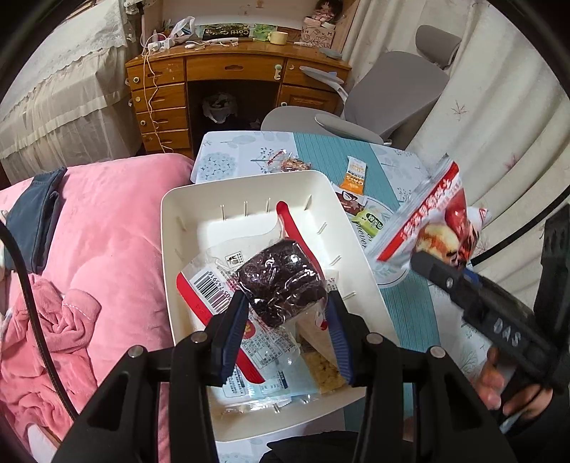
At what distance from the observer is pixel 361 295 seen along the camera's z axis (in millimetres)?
281

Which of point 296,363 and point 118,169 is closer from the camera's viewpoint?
point 296,363

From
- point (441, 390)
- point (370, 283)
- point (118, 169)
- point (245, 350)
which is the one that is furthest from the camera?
point (118, 169)

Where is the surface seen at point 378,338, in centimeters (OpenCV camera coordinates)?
(3.7, 3.8, 7.4)

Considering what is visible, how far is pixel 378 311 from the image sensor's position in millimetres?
251

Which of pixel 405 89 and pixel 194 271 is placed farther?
pixel 405 89

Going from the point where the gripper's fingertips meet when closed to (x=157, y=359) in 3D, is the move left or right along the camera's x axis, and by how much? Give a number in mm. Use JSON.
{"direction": "left", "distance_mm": 49}

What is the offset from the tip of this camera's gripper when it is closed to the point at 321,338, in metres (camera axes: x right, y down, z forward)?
(0.045, 0.079, 0.107)

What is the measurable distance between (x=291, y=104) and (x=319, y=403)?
126.3 cm

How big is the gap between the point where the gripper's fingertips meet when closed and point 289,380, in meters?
0.136

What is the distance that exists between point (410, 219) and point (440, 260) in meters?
0.037

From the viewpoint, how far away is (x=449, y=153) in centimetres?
48.9

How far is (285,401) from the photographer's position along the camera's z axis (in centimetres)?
22.7

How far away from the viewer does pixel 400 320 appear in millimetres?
327

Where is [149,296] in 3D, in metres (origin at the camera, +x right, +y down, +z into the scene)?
(-0.289, 0.119, 0.398)

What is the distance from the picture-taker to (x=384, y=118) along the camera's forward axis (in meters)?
0.646

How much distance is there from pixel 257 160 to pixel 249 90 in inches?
50.36

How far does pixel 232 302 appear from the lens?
0.336ft

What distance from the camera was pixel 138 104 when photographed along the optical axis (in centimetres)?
82.6

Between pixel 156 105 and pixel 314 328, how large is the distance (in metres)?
1.288

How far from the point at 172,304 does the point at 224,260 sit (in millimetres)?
131

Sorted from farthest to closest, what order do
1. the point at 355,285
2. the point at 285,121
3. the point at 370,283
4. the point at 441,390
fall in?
the point at 285,121 > the point at 355,285 > the point at 370,283 > the point at 441,390

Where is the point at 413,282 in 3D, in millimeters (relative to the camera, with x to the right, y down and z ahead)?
(253, 79, 367)

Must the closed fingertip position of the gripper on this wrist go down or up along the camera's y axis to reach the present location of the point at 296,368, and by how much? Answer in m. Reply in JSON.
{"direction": "down", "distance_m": 0.105}

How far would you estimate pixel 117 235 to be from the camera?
43.3 cm

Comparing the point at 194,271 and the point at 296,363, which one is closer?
the point at 194,271

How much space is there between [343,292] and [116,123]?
54.16 inches
